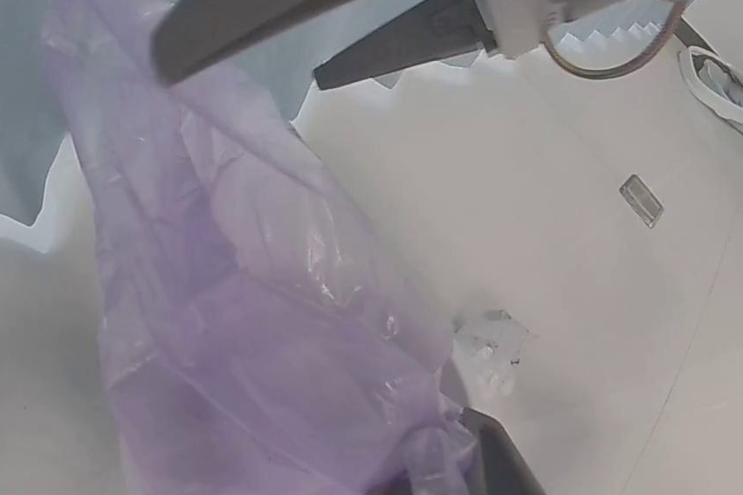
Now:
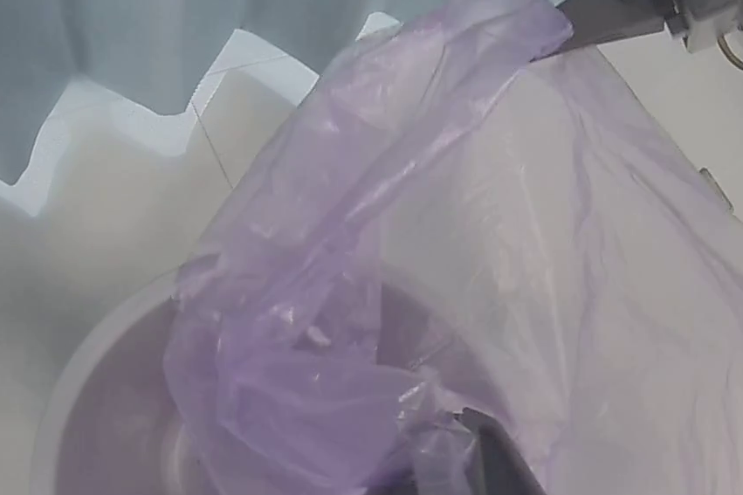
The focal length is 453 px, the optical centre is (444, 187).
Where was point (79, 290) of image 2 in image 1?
[94, 318]
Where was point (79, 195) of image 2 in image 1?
[86, 237]
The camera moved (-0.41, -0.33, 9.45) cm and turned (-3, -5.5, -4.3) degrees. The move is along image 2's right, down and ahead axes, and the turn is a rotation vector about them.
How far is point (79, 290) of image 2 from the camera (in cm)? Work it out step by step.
In image 1: (94, 318)
Lens distortion: too large to triangulate
Depth ≈ 33.6 cm
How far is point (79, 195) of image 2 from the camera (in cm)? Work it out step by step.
In image 1: (86, 237)
Lens distortion: too large to triangulate
Depth ≈ 37.4 cm
